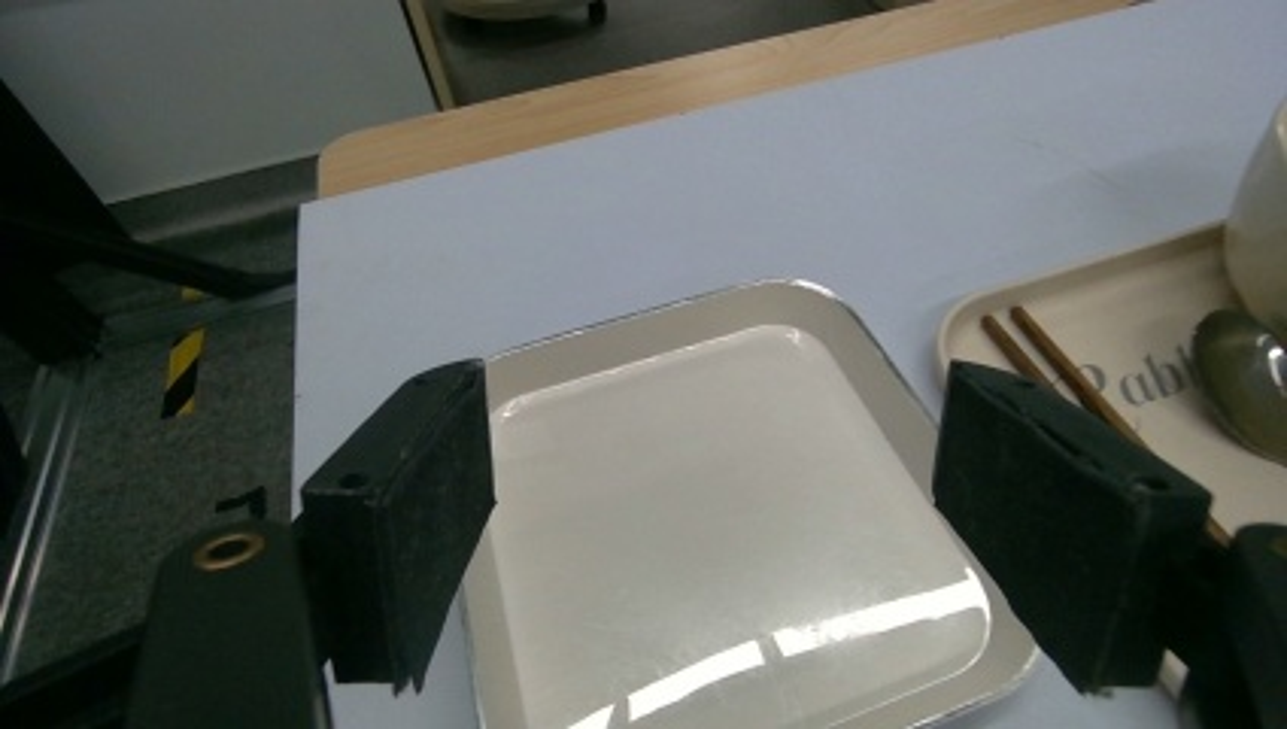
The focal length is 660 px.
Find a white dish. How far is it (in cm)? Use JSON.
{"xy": [726, 578], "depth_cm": 19.3}
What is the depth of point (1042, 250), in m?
0.272
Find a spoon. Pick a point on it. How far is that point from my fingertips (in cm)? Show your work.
Where the fingertips would meet: pixel (704, 401), depth ≈ 11.2 cm
Spoon: pixel (1239, 356), depth ≈ 20.3 cm
Ahead = object depth - fingertip depth = 20.3 - 11.2 = 9.1 cm
Right of the fingertips ≈ 17.6 cm
Down from the fingertips ≈ -0.8 cm
Straight-line distance = sqrt(ahead^2 + right^2 + down^2) = sqrt(9.1^2 + 17.6^2 + (-0.8)^2) = 19.8 cm
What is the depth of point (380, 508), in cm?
6.5
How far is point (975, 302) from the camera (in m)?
0.239
